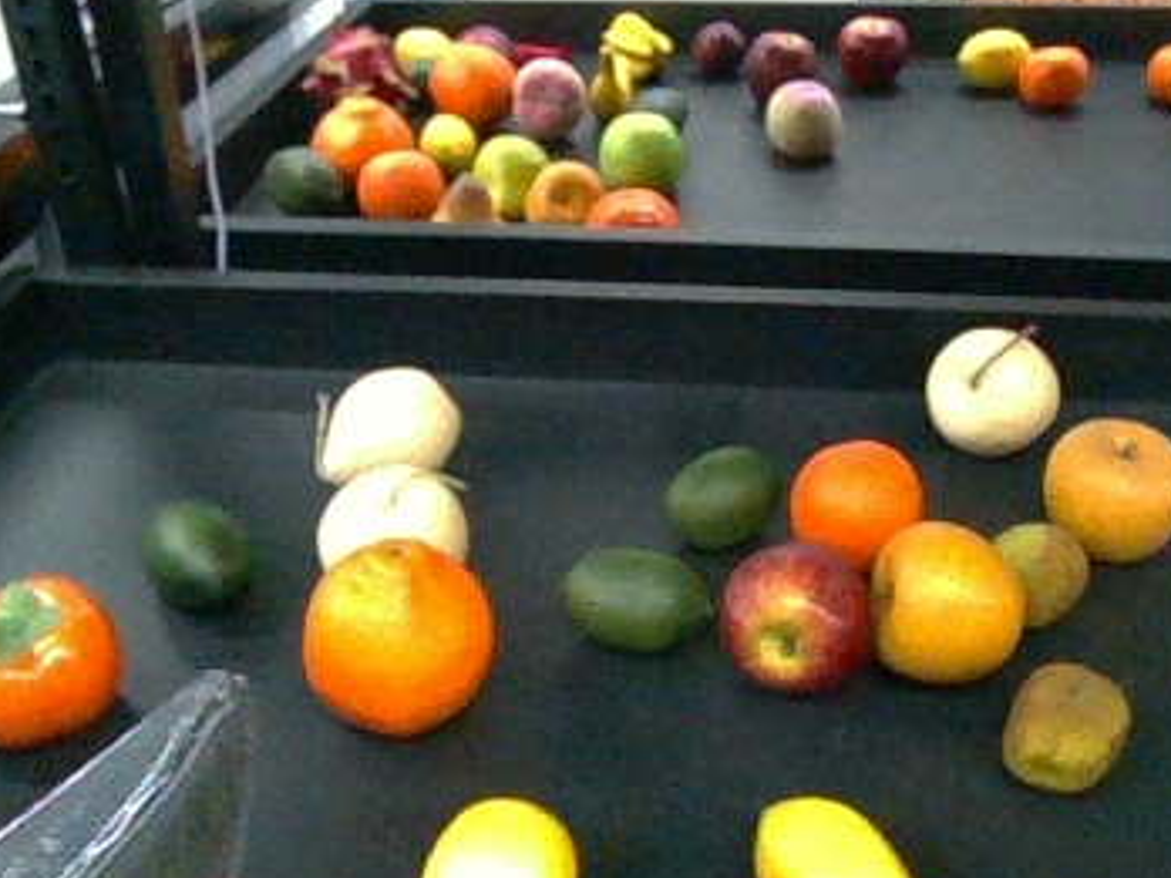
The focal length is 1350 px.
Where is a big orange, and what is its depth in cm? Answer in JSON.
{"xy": [856, 492], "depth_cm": 77.7}
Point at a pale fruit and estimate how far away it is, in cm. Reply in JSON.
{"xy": [990, 378], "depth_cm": 89.1}
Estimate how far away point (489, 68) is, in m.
1.476
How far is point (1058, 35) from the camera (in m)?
1.752
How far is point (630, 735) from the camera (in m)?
0.689
